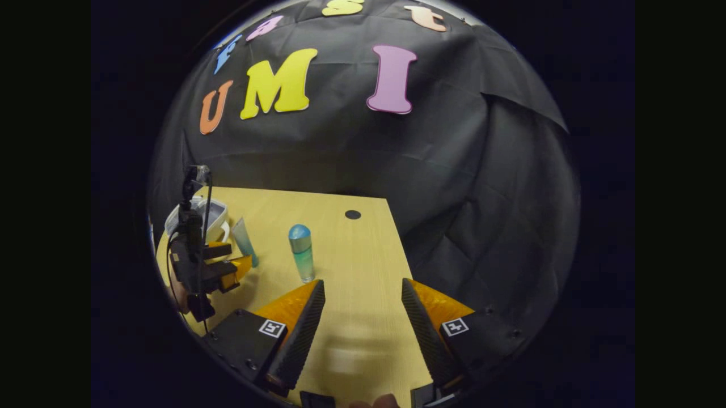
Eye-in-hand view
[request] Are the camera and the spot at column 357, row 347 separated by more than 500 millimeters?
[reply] No
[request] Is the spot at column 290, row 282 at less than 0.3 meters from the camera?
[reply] No
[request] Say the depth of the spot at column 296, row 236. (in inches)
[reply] 11.8
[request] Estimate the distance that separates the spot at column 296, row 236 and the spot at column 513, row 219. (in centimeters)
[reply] 83.8
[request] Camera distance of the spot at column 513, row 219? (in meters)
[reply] 0.608
